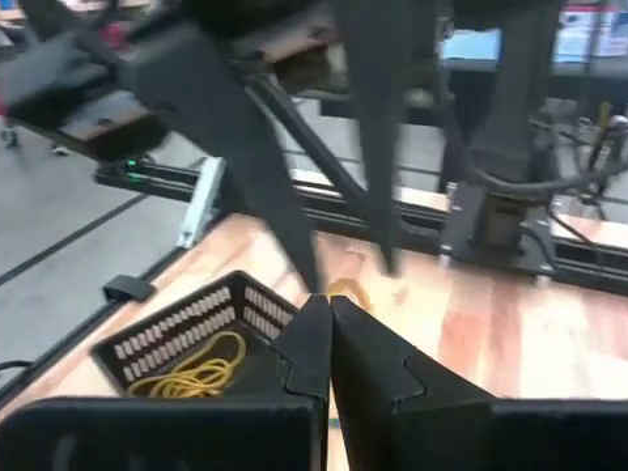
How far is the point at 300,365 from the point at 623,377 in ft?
1.41

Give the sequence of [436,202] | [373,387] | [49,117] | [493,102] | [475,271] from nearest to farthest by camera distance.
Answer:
[373,387]
[49,117]
[493,102]
[475,271]
[436,202]

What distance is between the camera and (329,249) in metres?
0.55

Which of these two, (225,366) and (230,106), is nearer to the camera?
(230,106)

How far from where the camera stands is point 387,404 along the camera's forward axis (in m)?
0.06

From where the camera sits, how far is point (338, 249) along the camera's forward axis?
548 mm

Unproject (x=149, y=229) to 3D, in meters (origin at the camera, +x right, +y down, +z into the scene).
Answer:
(-0.832, -0.030, 2.096)

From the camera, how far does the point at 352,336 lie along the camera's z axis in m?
0.08

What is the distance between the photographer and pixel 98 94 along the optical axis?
13.7cm

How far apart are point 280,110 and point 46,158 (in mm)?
3065

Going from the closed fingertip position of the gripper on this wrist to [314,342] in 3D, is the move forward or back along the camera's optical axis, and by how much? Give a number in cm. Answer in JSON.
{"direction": "back", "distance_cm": 3.2}

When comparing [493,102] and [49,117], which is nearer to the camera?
[49,117]

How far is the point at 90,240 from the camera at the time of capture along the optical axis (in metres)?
2.00

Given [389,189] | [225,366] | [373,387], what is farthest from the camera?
[225,366]

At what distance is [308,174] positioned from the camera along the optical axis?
73.1 centimetres

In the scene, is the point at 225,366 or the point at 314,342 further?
the point at 225,366

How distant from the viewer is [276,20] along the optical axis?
0.12 meters

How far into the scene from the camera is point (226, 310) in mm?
411

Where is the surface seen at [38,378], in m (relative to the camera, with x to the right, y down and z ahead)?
(-0.247, 0.129, 0.363)

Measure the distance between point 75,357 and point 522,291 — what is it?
47.0 centimetres

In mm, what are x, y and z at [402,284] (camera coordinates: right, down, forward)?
(100, 56, 490)

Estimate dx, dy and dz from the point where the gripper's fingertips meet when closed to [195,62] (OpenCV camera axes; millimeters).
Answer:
(-37, -67, 6)

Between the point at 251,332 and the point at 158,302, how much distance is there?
11.8 centimetres

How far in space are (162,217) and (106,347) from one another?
1.99 metres

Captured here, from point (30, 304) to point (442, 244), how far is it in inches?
66.78

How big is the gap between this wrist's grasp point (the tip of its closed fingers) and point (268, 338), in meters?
0.31

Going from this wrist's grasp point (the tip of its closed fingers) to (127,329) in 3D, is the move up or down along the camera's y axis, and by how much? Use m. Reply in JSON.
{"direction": "down", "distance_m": 0.059}
